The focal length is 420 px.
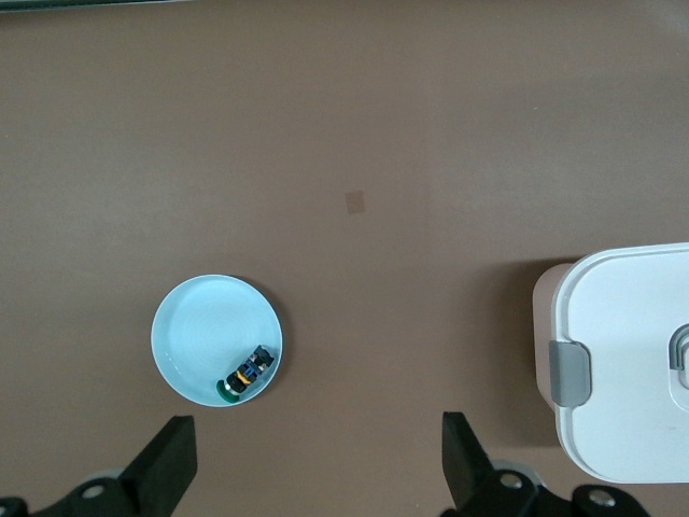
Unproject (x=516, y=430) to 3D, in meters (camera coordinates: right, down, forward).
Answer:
(0.232, 0.230, 0.571)

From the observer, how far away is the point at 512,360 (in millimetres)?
565

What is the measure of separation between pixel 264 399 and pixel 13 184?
1.561 ft

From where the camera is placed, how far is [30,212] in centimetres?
59.8

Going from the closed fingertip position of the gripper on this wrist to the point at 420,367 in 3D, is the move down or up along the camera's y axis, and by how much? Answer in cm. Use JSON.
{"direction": "down", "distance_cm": 8.2}

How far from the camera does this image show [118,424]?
1.998 ft

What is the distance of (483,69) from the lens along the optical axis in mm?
545

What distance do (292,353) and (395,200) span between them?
255mm

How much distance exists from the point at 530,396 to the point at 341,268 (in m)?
0.312

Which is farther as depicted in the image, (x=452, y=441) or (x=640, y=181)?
(x=640, y=181)

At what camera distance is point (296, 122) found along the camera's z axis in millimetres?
565

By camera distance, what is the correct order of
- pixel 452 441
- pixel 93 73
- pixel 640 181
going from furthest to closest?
1. pixel 93 73
2. pixel 640 181
3. pixel 452 441

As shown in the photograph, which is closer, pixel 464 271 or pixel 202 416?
pixel 464 271

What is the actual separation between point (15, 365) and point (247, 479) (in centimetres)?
38.3

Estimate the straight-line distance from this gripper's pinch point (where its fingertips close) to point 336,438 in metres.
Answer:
0.463

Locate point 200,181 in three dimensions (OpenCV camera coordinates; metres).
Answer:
(-0.205, -0.114, 0.579)

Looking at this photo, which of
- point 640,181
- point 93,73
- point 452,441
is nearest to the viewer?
point 452,441

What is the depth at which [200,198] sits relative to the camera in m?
0.580

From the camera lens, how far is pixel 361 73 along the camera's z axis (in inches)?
21.88

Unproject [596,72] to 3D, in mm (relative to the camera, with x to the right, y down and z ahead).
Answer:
(323, -247, 536)

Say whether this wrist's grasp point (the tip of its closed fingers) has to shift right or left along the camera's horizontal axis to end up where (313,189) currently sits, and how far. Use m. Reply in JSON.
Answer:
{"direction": "left", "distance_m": 0.036}

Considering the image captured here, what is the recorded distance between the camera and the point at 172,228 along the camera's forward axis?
1.922 ft

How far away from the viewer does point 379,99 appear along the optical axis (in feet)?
1.825

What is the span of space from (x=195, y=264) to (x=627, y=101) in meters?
0.616

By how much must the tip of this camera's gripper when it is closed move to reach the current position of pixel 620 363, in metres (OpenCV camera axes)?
(0.278, 0.036, 0.242)

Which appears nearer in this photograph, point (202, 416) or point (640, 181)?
point (640, 181)

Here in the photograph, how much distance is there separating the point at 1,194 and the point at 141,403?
0.364 metres
